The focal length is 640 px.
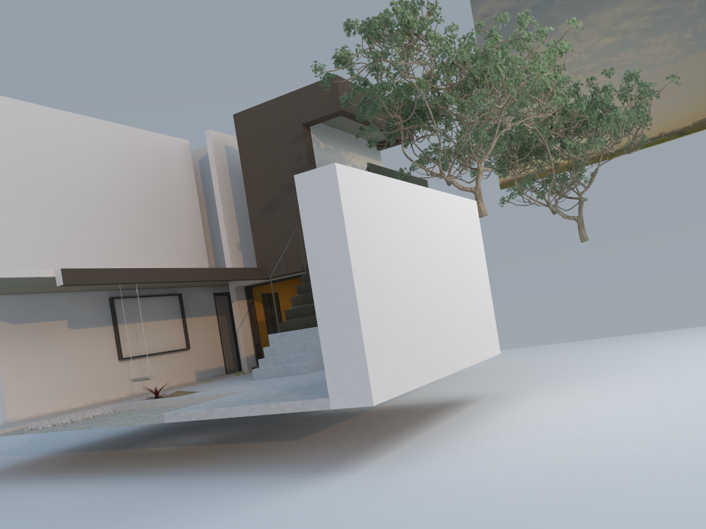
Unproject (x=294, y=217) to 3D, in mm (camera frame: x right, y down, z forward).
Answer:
(-1266, -999, 13923)

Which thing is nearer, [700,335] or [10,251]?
[10,251]

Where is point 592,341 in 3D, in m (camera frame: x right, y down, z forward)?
(6.20, 2.01, 16.58)

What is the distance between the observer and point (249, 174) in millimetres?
14510

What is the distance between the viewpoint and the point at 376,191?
22.8 feet

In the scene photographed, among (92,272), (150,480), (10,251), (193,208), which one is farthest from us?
(193,208)

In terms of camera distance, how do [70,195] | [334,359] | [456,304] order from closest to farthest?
[334,359]
[456,304]
[70,195]

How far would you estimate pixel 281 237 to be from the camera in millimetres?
14082

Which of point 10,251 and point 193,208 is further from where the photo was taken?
point 193,208

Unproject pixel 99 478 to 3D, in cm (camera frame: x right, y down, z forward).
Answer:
(-323, 272, 796)

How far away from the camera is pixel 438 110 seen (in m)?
12.9

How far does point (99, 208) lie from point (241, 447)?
6881mm

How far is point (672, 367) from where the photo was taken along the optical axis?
988cm

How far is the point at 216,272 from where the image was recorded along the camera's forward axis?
12959 mm

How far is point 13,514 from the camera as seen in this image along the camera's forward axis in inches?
262

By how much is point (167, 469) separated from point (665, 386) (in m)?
6.48

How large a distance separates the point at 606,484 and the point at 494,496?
2.67 feet

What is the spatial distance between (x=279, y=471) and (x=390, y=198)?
10.6 ft

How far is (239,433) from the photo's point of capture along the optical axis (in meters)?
10.0

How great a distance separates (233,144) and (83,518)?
37.8 ft

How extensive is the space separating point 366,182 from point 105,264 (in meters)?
8.18

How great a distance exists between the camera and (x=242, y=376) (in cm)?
1264
